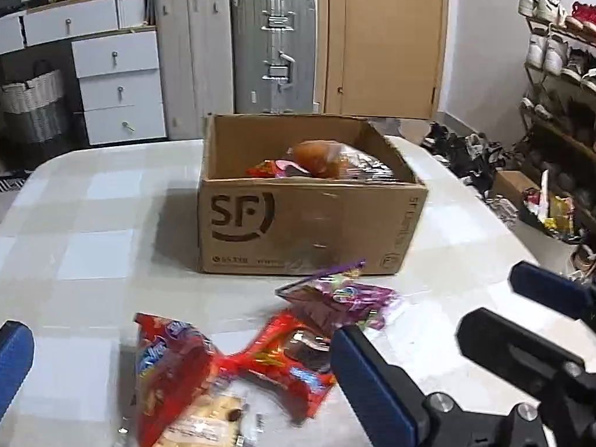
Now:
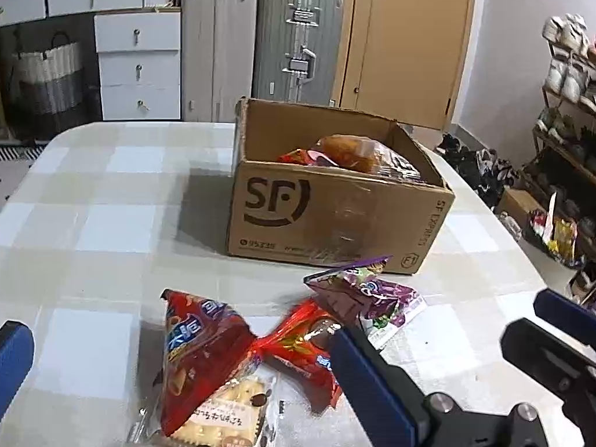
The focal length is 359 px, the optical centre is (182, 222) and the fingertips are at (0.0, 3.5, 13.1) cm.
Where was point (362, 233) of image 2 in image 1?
[335, 239]
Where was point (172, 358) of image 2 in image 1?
[142, 379]
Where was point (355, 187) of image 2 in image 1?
[320, 194]
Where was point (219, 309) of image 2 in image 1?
[183, 330]
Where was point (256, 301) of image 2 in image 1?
[232, 316]
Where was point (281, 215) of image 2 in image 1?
[249, 230]
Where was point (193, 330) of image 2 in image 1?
[160, 351]
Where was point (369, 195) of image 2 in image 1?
[337, 201]
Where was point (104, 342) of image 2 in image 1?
[85, 367]
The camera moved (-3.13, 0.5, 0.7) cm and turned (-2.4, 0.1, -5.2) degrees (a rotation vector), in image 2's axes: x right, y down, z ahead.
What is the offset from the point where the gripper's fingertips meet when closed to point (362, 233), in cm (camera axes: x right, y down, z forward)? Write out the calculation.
In image 1: (335, 239)
Lens distortion: too large to triangulate
Depth by eye ≈ 32.7 cm
Right of the camera ≈ 18.0 cm
Down from the camera ≈ 1.1 cm
Offset = (right, down, depth) - fingertips = (18.0, 1.1, 32.7) - (0.0, 3.5, 13.1) = (18.0, -2.4, 19.6) cm
Between the fingers? no
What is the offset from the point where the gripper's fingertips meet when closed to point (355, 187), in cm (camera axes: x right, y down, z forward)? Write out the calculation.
In image 1: (320, 194)
Lens distortion: too large to triangulate
Depth by eye ≈ 29.8 cm
Right of the camera ≈ 15.7 cm
Down from the camera ≈ -3.2 cm
Offset = (right, down, depth) - fingertips = (15.7, -3.2, 29.8) - (0.0, 3.5, 13.1) = (15.7, -6.7, 16.7) cm
Between the fingers? no
